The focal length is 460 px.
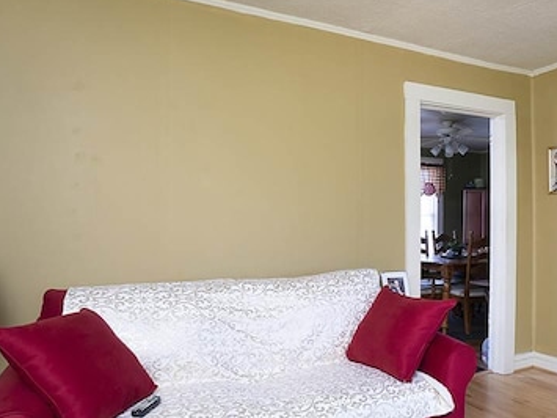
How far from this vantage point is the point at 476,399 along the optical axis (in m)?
3.03

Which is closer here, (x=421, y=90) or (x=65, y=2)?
(x=65, y=2)

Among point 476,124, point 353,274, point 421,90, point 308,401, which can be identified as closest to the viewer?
point 308,401

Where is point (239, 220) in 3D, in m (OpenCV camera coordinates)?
(-0.22, 0.07, 2.79)

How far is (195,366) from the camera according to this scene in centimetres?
216

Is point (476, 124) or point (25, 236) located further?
point (476, 124)

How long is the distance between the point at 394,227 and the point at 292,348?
1.29 m

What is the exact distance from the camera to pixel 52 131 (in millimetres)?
2472

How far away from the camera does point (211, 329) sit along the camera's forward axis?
2244mm

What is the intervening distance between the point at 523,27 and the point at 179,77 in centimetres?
223

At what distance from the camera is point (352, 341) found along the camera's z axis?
2.39 m

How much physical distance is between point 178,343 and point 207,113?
4.31ft

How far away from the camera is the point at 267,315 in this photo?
7.76ft

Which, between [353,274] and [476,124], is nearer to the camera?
[353,274]

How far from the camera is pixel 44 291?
242 centimetres

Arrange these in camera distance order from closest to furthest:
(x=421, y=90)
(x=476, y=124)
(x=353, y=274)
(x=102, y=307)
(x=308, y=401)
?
1. (x=308, y=401)
2. (x=102, y=307)
3. (x=353, y=274)
4. (x=421, y=90)
5. (x=476, y=124)

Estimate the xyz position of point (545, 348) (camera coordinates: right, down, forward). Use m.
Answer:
(2.23, 1.16, 3.59)

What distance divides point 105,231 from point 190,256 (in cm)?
46

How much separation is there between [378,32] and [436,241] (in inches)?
152

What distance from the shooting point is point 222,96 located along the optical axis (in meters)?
2.78

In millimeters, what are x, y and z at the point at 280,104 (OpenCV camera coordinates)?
(22, -651, 2920)

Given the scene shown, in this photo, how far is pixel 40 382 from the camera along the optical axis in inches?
63.2

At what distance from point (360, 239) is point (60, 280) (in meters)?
1.80
